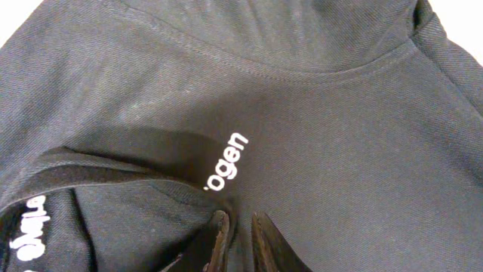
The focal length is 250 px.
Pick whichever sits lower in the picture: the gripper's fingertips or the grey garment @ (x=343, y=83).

In the picture, the gripper's fingertips appear lower than the grey garment @ (x=343, y=83).

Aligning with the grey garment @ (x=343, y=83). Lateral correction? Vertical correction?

That's 5.9 centimetres right and 4.0 centimetres up.

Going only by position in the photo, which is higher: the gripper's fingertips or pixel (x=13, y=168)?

Pixel (x=13, y=168) is higher in the photo.

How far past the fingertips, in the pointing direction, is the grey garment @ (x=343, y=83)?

The grey garment @ (x=343, y=83) is 6.8 centimetres ahead.

